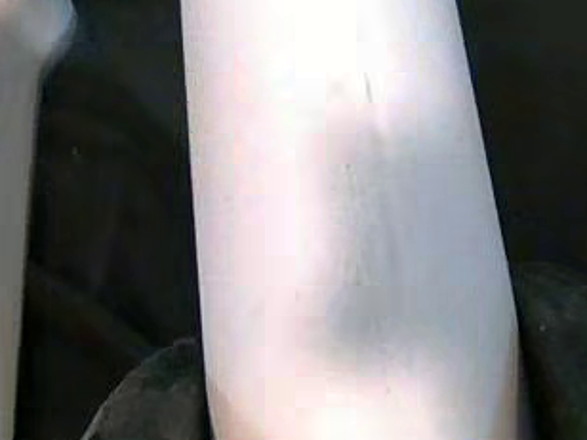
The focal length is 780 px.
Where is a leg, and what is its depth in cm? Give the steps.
Location: (315, 84)
Edges: (199, 269), (502, 240)
Apparent span = sqrt((502 - 199)**2 + (269 - 240)**2) = 304 px
True span ~ 3.4 cm
Depth = focal length * true span / apparent span = 780 * 3.4 / 304 = 8.7 cm
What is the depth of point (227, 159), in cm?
9.0
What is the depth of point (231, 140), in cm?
9.0
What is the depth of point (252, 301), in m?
0.080
